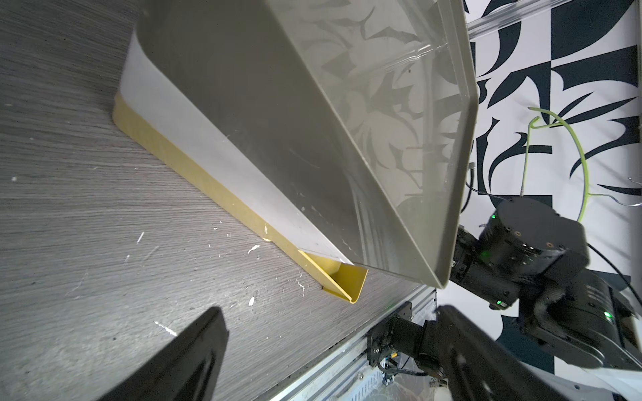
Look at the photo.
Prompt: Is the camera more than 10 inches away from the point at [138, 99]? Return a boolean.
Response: false

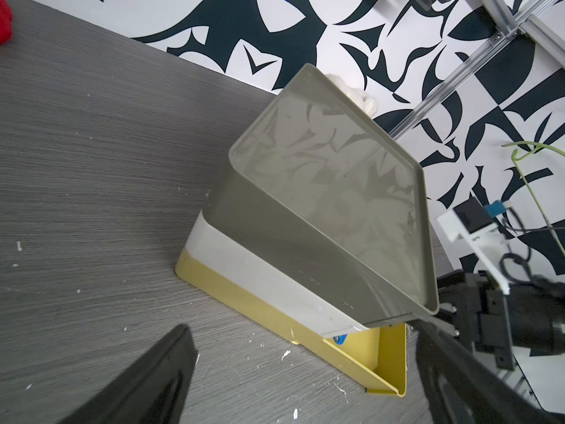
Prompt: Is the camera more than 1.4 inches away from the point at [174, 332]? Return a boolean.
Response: true

